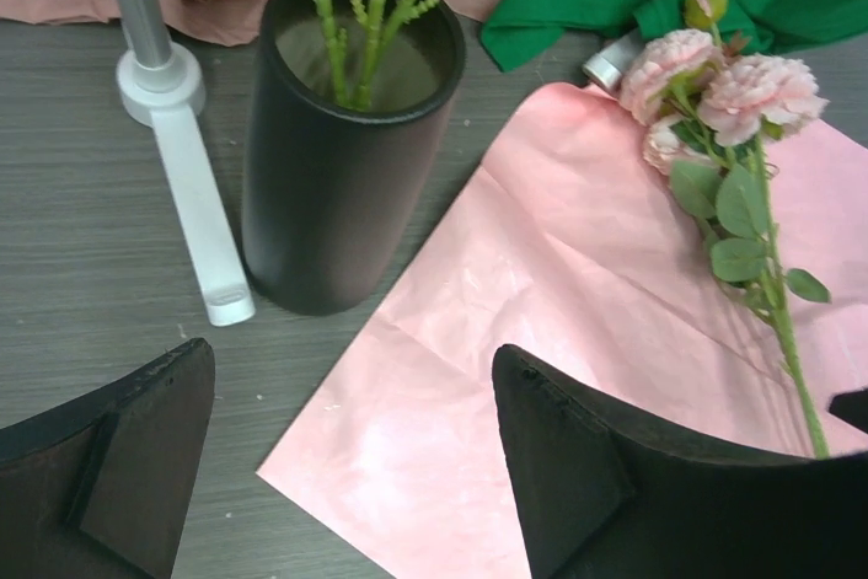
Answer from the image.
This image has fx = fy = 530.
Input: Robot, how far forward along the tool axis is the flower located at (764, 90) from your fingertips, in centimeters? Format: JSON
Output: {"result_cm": 25.3}
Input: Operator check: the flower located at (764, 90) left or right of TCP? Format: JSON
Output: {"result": "right"}
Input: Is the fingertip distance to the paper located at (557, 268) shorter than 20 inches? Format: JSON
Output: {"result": true}
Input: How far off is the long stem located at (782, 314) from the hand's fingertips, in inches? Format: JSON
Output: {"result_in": 15.6}
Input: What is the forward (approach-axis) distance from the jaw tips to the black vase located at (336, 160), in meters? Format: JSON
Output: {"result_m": 0.076}
